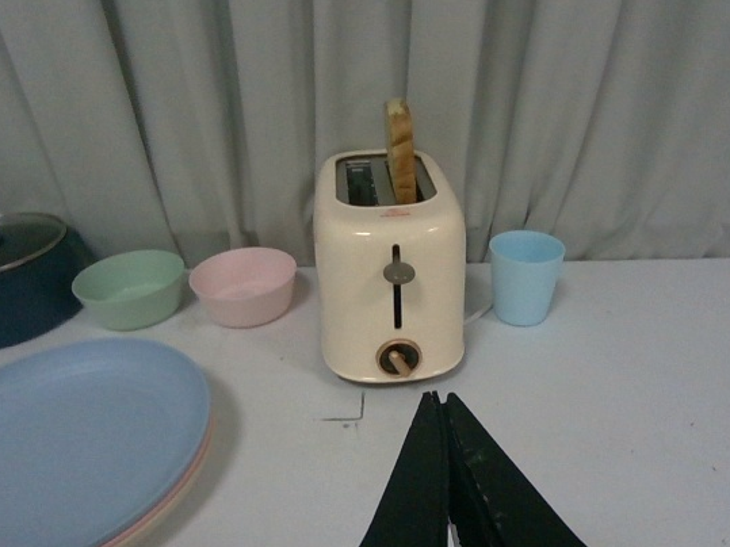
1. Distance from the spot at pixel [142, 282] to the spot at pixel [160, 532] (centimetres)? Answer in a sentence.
The 3D distance between the spot at pixel [160, 532] and the spot at pixel [142, 282] comes to 36.6 centimetres.
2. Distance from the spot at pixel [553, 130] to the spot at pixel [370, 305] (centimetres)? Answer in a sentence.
The 3D distance between the spot at pixel [370, 305] and the spot at pixel [553, 130] comes to 30.1 centimetres.
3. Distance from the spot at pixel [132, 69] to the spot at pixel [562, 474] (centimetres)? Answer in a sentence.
The 3D distance between the spot at pixel [562, 474] and the spot at pixel [132, 69] comes to 57.1 centimetres.
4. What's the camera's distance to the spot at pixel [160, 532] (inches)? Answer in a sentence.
The camera sees the spot at pixel [160, 532] at a depth of 14.6 inches.
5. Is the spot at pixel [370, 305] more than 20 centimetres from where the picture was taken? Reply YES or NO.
YES.
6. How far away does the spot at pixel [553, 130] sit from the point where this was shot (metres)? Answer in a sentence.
Measured from the camera, the spot at pixel [553, 130] is 0.579 metres away.
